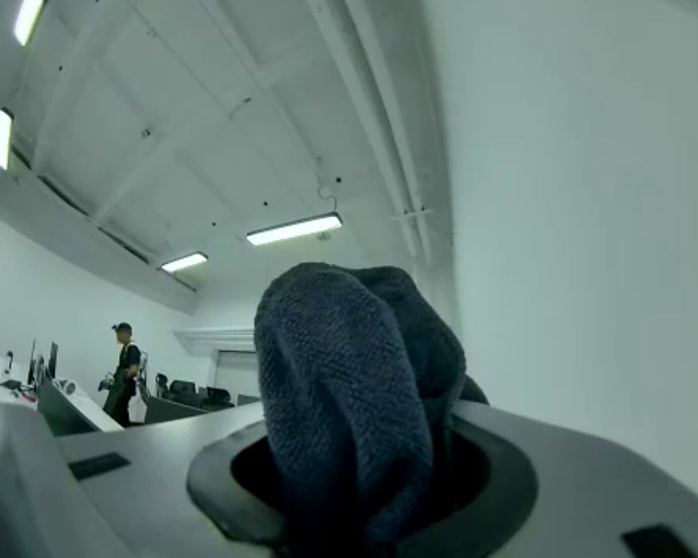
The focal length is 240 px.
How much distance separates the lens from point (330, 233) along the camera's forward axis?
9.528 feet

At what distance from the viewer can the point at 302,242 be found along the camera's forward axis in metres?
3.714

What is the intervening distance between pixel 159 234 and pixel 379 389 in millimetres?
5057

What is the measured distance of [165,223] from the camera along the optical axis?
3404mm

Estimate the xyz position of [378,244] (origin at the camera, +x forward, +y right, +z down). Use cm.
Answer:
(356.1, 44.1, -52.7)

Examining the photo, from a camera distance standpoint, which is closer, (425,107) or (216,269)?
(425,107)

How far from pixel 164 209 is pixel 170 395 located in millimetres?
2655

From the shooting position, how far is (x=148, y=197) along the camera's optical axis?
111.53 inches

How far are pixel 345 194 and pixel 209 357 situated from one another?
14.060 ft

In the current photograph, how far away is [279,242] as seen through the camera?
3.751 meters

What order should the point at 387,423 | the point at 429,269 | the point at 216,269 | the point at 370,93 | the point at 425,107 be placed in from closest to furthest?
1. the point at 387,423
2. the point at 370,93
3. the point at 425,107
4. the point at 429,269
5. the point at 216,269

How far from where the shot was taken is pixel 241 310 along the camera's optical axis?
14.135 feet

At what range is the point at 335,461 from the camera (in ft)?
0.213

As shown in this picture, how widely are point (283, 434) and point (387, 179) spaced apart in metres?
2.064

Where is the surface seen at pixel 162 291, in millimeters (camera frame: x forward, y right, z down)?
(4470, -4039, 297)

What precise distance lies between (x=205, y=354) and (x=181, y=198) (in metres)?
3.284

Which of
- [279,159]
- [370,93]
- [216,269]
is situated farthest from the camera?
[216,269]

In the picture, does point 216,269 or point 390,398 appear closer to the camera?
point 390,398

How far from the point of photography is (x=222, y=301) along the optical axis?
15.274 feet

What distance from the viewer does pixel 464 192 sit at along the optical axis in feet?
4.234

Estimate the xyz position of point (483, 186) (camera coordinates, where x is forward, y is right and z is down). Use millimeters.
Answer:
(822, 535, -371)

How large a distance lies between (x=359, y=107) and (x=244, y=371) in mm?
4734

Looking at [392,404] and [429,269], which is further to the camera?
[429,269]
